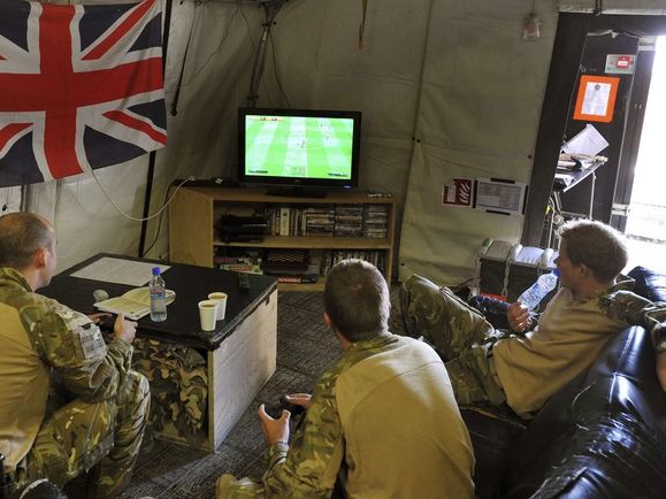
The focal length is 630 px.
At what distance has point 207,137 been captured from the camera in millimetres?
4564

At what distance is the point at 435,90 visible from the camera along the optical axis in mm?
4175

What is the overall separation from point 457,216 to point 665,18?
5.41 feet

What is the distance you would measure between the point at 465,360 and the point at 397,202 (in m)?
2.27

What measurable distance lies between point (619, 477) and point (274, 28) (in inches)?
156

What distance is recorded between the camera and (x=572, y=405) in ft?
5.41

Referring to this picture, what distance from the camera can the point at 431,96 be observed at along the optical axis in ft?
13.8

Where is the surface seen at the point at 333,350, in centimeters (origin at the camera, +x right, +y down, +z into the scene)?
(0, 55, 346)

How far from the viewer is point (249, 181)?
4231mm

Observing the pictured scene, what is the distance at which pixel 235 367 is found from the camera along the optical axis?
265 cm

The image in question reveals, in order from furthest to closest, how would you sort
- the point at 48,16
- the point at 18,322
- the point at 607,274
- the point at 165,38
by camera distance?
the point at 165,38
the point at 48,16
the point at 607,274
the point at 18,322

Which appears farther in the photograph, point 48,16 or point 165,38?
point 165,38

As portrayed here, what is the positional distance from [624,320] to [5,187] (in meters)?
2.66

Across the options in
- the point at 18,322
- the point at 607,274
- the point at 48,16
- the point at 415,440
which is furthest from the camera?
the point at 48,16

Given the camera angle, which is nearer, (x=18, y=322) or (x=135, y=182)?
(x=18, y=322)

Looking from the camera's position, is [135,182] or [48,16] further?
[135,182]

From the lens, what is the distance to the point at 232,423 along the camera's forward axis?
2.71 m

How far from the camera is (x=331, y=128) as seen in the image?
13.7ft

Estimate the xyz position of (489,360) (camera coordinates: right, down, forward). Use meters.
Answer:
(0.58, 0.41, 2.35)

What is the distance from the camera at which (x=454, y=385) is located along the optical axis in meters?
2.32

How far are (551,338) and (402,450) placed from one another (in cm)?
94

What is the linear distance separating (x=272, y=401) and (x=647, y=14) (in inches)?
114

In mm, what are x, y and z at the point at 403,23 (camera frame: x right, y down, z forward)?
(462, -1489, 4179)
